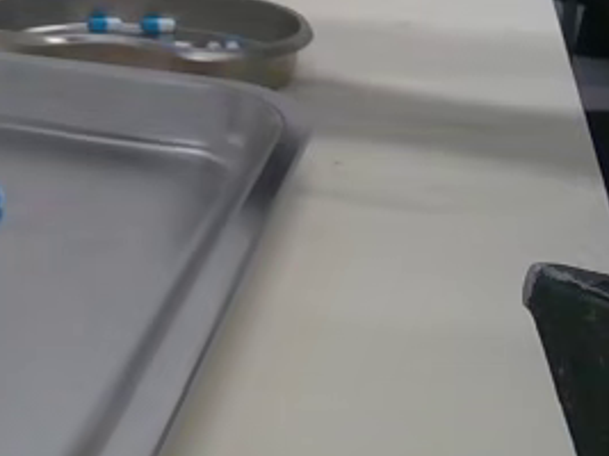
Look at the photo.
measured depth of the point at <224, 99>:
36.9 cm.
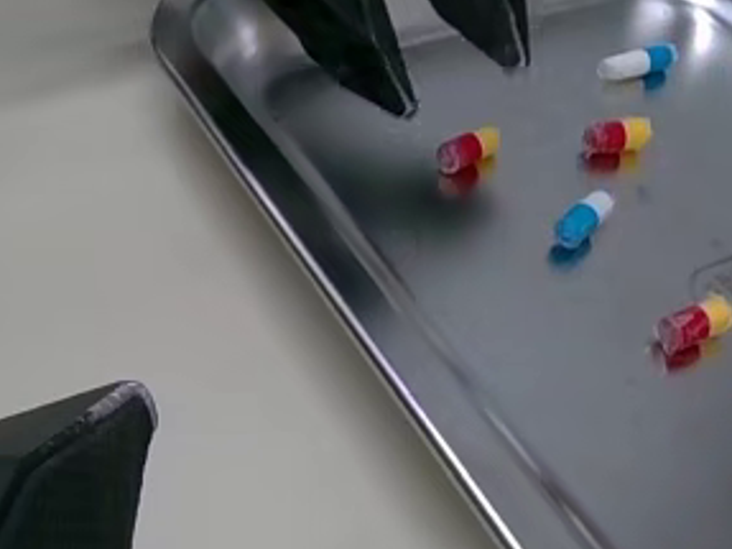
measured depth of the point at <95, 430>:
8.8 cm.
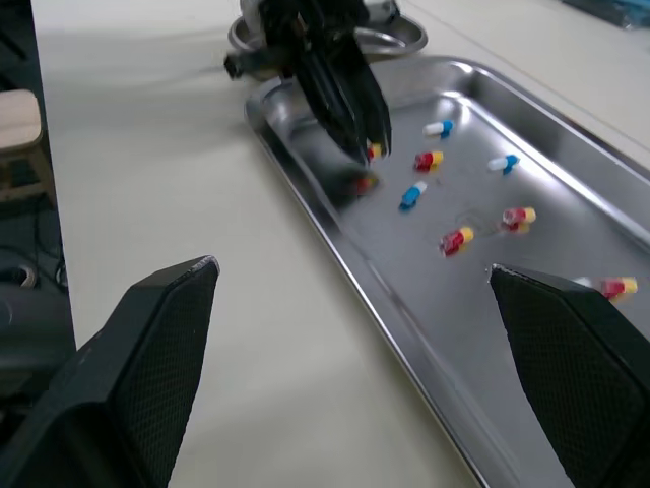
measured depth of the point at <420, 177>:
25.2 cm.
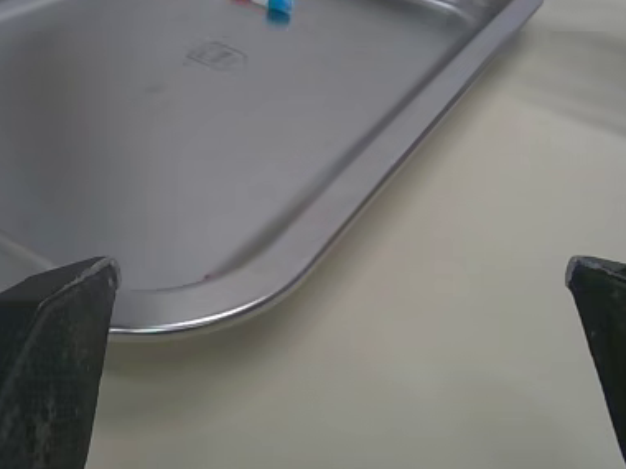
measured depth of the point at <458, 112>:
25.8 cm.
